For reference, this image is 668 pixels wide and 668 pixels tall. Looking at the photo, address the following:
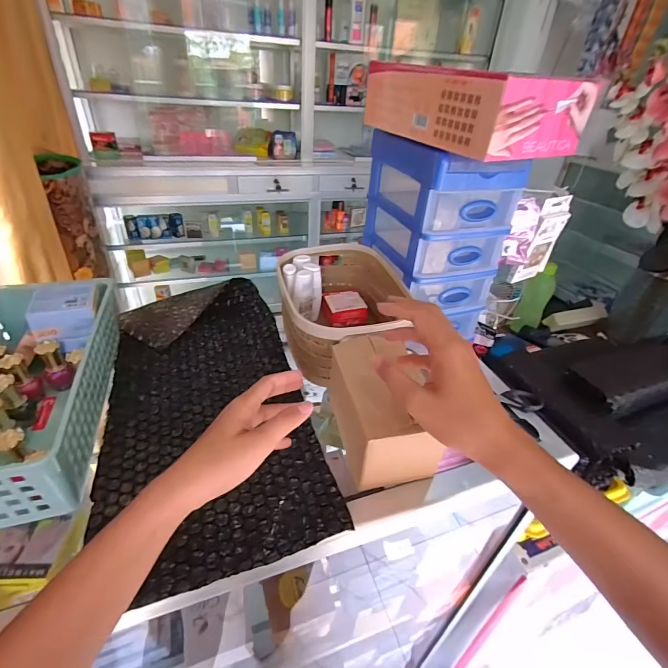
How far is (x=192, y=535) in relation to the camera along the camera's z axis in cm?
32.0

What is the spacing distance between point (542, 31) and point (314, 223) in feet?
4.708

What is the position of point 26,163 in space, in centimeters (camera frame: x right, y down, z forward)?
(-76.2, -42.2, 92.3)

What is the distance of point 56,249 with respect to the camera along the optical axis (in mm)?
1065

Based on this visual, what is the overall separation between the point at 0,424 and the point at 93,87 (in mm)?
1531

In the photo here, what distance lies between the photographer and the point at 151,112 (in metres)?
1.641

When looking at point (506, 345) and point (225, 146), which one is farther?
point (225, 146)

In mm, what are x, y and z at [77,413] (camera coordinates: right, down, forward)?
(-238, 74, 345)

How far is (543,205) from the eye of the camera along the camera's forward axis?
560 millimetres

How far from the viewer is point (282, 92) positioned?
5.349 feet

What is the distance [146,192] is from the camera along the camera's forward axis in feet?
5.333

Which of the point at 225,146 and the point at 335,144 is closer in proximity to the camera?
the point at 225,146

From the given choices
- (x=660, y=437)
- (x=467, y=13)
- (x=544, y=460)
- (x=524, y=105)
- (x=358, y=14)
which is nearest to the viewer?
(x=544, y=460)

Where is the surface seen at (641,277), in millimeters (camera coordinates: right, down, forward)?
(781, -143, 946)

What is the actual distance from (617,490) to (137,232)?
179.2 cm

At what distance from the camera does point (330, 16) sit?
1.509 m

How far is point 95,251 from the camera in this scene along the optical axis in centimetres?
133.4

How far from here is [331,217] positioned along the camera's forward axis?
1.856 m

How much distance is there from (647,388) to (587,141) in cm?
235.6

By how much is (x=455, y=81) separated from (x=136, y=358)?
0.476m

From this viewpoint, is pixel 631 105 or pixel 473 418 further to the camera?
pixel 631 105

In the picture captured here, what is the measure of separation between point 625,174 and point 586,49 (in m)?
1.521

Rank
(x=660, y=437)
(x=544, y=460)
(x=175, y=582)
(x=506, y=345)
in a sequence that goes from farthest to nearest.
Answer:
1. (x=506, y=345)
2. (x=660, y=437)
3. (x=175, y=582)
4. (x=544, y=460)
